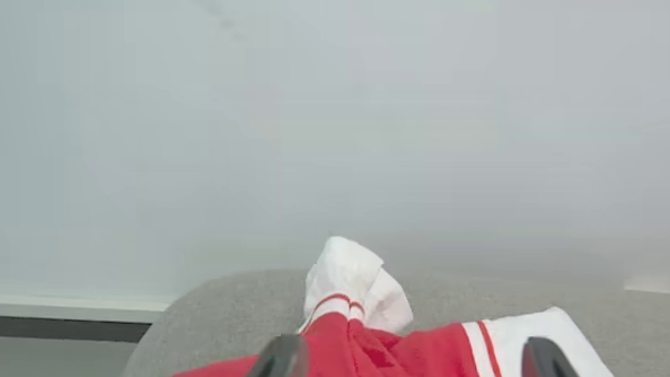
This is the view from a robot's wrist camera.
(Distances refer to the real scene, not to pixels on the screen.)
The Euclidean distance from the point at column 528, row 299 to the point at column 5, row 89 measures 47 centimeters.
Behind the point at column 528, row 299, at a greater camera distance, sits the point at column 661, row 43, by 13 centimeters.
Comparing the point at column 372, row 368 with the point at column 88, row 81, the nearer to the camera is the point at column 372, row 368.
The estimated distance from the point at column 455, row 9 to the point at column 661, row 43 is 20 centimeters.
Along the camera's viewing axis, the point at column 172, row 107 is 54 centimeters out.
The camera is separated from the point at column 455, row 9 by 49 centimeters.
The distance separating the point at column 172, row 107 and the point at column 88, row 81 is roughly 7 centimeters.
